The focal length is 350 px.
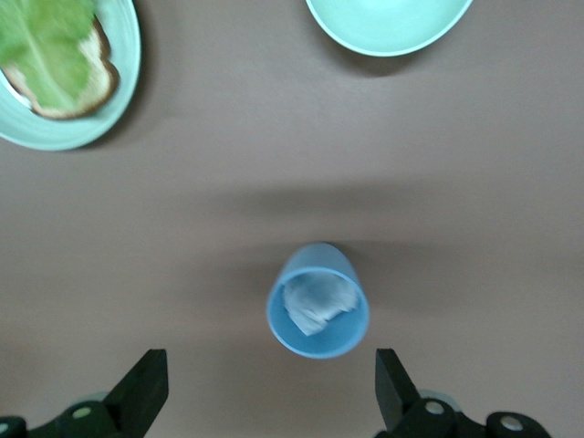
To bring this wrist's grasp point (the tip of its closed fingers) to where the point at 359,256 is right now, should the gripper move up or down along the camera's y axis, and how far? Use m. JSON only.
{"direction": "up", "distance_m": 0.027}

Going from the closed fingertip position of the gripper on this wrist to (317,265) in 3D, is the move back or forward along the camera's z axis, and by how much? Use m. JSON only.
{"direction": "forward", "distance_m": 0.111}

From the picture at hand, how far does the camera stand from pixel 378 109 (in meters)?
0.33

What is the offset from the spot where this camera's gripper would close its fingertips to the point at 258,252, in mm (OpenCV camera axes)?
(-28, -31, 215)

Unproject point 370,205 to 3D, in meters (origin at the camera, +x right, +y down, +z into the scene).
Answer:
(0.076, -0.017, 0.357)

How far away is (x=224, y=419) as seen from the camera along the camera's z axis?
0.44m

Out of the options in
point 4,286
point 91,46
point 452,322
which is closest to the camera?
point 91,46

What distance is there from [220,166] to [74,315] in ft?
0.84

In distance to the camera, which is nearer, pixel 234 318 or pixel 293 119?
pixel 293 119

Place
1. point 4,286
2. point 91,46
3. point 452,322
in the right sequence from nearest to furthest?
point 91,46
point 452,322
point 4,286

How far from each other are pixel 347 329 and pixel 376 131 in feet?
0.61

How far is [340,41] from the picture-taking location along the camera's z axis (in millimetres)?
278

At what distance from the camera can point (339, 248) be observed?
371 millimetres

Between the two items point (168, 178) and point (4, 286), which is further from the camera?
point (4, 286)

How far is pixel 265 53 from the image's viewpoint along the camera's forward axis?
0.33m

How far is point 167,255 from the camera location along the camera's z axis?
0.39 m

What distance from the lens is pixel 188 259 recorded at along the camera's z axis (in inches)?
15.24

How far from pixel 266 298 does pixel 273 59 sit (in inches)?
9.66

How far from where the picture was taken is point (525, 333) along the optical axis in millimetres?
381

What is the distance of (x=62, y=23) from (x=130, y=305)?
0.29 metres

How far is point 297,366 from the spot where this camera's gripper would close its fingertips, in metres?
0.27

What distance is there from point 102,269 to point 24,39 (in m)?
0.23

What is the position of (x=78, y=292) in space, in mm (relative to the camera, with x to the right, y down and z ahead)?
(-252, 81, 408)

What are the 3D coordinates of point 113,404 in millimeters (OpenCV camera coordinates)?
(-59, 59, 113)

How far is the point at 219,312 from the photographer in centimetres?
40.1

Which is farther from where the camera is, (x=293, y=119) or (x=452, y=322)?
(x=452, y=322)

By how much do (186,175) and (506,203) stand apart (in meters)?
0.32
